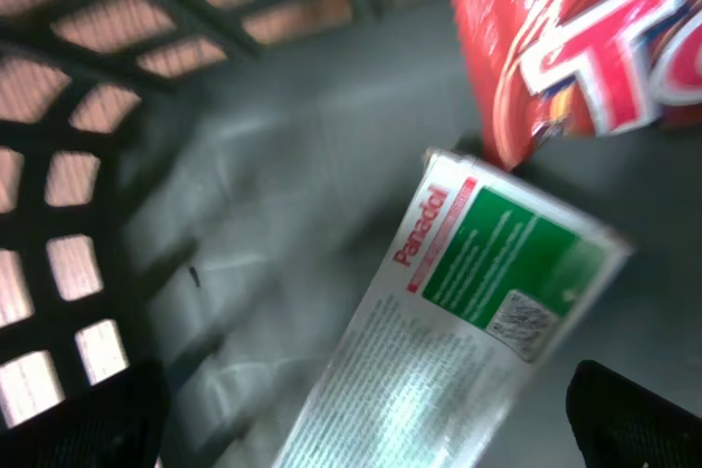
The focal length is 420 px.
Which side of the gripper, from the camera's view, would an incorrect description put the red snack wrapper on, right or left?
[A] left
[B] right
A
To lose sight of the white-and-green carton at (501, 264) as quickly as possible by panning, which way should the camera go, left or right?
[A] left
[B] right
A
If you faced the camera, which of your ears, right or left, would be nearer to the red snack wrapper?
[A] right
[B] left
B
